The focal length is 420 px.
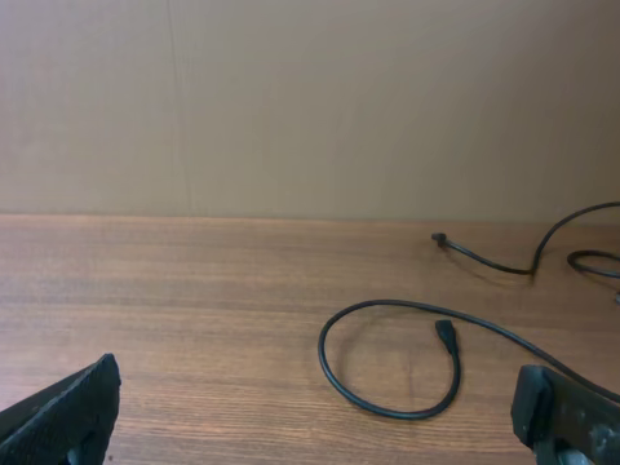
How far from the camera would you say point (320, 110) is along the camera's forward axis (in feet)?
1.875

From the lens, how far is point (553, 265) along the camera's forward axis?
1.660ft

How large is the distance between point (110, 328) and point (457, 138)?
0.486 m

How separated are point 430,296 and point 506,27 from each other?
1.146ft

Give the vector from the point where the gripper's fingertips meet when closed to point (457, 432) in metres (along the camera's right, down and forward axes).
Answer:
(0.104, 0.109, 0.202)

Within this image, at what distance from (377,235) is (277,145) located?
192mm

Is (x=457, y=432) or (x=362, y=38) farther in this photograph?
(x=362, y=38)

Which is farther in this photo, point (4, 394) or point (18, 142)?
point (18, 142)

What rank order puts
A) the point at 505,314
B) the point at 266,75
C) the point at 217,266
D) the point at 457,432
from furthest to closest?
the point at 266,75 > the point at 217,266 > the point at 505,314 > the point at 457,432

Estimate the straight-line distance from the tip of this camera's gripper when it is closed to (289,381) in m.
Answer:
0.265

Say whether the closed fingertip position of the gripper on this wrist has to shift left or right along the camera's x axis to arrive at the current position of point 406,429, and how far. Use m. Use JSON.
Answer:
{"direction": "right", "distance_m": 0.067}

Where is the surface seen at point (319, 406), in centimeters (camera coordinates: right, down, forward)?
(0.8, 13.3, 32.1)

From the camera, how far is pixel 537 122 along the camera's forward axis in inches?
21.92

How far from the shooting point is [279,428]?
304mm

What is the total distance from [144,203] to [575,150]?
636mm

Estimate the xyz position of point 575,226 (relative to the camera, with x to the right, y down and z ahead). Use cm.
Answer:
(39.4, -0.9, 60.5)

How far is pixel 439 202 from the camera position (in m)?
0.618

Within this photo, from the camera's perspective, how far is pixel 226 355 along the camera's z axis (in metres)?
0.372

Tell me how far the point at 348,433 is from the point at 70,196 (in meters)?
0.571

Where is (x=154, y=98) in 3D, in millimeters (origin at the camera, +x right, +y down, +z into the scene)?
(-214, -184, 581)

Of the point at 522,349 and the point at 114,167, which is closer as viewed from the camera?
the point at 522,349

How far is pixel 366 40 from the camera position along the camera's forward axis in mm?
529

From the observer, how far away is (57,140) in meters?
0.617

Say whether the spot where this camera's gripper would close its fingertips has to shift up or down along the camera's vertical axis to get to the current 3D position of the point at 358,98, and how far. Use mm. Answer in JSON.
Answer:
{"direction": "up", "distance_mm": 215}

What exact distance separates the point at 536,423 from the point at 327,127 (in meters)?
0.528

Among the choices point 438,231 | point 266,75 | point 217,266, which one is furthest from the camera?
point 438,231

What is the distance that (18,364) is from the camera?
36.6cm
